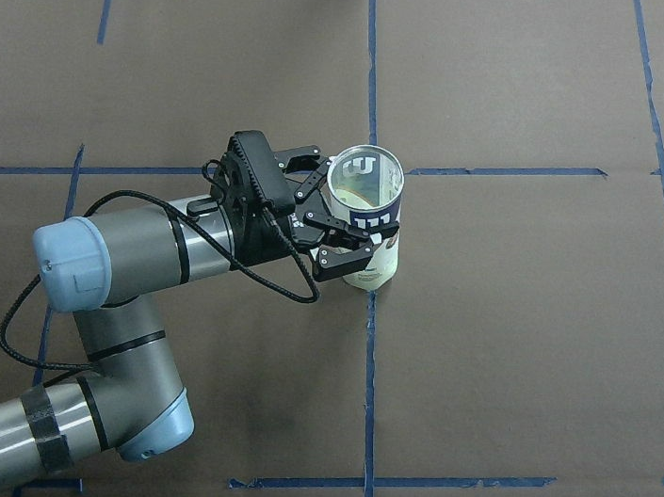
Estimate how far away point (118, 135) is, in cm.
91.2
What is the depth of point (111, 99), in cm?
93.3
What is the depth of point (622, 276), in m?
0.850
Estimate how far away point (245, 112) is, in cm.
93.2
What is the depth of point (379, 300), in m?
0.830
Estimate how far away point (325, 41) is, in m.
0.974
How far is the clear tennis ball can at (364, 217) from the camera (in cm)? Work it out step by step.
Physical span ≈ 6.9 cm
Opposite edges: (330, 217), (397, 217)
Span in pixels = 397 - 330 = 67 px
Focal length ≈ 660 px
Distance = focal length × physical span / span in pixels = 660 × 6.9 / 67 = 68.0 cm
